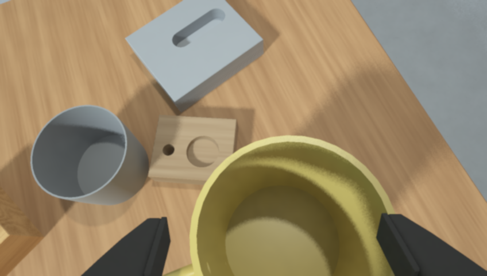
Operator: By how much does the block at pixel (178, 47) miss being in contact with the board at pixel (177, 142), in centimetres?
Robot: 1
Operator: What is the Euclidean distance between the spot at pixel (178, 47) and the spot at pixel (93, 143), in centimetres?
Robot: 11
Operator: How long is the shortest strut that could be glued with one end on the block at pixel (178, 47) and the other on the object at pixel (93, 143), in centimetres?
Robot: 4
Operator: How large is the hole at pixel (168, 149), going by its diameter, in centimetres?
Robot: 1
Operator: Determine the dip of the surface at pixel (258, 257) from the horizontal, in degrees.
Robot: 0
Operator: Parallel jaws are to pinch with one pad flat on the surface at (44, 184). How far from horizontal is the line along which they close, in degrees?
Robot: 2
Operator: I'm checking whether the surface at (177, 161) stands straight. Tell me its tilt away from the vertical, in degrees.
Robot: 90
